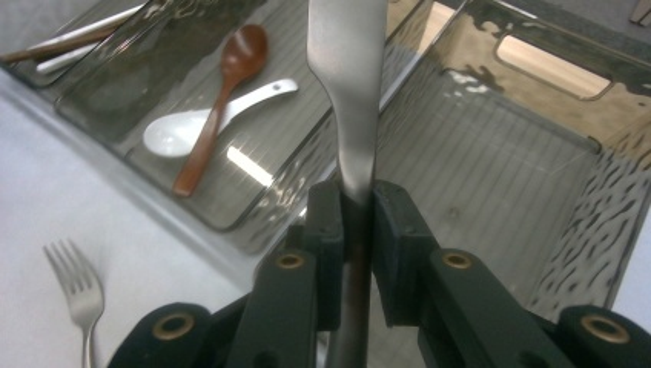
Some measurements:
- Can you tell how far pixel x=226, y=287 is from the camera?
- About 243 mm
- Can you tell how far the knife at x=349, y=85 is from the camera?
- About 79 mm
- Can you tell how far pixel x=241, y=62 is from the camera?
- About 298 mm
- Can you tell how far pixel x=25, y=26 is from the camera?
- About 319 mm
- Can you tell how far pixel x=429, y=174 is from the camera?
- About 273 mm
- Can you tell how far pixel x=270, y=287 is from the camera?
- About 60 mm
